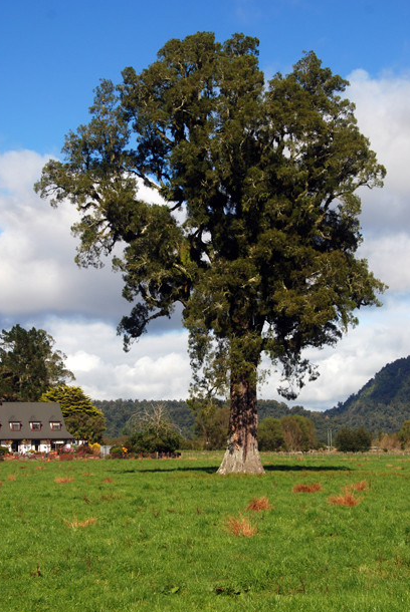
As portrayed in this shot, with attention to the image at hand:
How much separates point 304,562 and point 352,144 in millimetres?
25616

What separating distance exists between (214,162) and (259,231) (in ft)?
14.6

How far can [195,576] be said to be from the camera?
32.7 feet

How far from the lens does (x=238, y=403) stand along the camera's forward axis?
31.6 metres

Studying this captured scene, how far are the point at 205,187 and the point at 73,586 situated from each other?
24765 mm

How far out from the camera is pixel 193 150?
3144 centimetres

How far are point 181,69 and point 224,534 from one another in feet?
98.4

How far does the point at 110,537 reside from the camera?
13.0 m

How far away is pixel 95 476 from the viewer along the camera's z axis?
32.5 metres

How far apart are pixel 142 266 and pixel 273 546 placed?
22.3 metres

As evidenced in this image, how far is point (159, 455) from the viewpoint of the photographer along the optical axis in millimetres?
66125

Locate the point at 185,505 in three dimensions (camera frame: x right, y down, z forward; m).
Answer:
(-0.61, 6.20, 17.72)

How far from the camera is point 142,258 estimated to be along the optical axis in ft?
104

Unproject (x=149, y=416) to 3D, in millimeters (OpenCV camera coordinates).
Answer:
(-6943, 13827, 71190)

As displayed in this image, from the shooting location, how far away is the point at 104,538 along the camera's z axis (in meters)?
12.9

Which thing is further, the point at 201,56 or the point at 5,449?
the point at 5,449

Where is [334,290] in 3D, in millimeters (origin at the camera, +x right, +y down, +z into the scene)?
(6767, -817, 29956)

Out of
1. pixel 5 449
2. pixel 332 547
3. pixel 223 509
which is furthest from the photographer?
pixel 5 449

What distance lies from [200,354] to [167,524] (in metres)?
15.4

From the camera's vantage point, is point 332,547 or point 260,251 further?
point 260,251

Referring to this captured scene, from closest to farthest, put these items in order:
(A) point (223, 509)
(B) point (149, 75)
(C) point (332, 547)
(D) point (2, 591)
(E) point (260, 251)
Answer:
(D) point (2, 591)
(C) point (332, 547)
(A) point (223, 509)
(E) point (260, 251)
(B) point (149, 75)

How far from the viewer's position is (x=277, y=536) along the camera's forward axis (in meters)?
12.7

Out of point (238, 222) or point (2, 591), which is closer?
point (2, 591)
